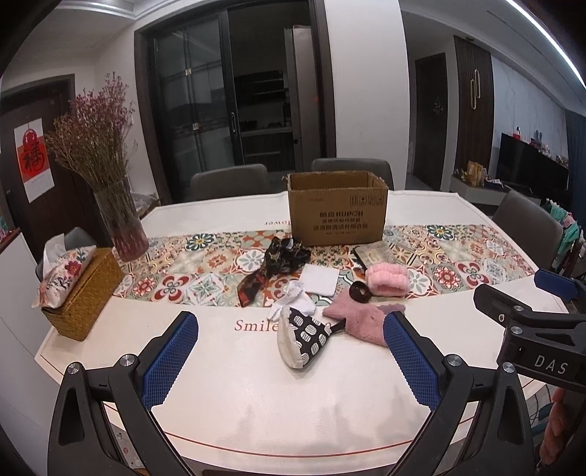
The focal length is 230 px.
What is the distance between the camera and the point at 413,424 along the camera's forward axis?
20.3 cm

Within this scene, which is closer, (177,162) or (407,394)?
(407,394)

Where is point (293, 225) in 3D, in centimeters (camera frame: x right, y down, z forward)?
(0.8, -5.7, 52.7)

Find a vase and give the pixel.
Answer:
(122, 223)

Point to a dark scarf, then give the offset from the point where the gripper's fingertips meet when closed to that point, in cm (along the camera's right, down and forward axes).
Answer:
(278, 262), offset (-2.5, -0.7, 33.9)

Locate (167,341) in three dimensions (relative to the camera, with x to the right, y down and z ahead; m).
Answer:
(-0.054, 0.040, 0.082)

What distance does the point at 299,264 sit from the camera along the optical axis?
1.645 ft

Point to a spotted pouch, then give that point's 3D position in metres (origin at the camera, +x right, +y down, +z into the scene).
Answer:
(306,339), at (0.022, 0.129, 0.304)

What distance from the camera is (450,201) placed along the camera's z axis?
2.505ft

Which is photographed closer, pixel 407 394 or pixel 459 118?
pixel 407 394

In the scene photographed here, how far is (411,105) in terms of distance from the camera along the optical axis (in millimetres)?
2834

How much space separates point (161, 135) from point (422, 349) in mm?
2172

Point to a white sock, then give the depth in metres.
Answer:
(298, 298), 0.414 metres

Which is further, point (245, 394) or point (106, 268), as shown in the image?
point (106, 268)

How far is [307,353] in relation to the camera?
0.292m

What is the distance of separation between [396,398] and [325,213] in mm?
402

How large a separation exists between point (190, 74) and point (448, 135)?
302.0 cm

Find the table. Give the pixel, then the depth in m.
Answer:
(226,410), 0.253 m

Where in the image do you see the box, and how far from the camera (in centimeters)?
[337, 207], 49.8 centimeters

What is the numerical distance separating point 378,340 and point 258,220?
0.523 meters

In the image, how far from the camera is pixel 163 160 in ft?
5.531

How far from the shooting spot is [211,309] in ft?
1.373

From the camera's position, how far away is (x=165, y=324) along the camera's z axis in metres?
0.386
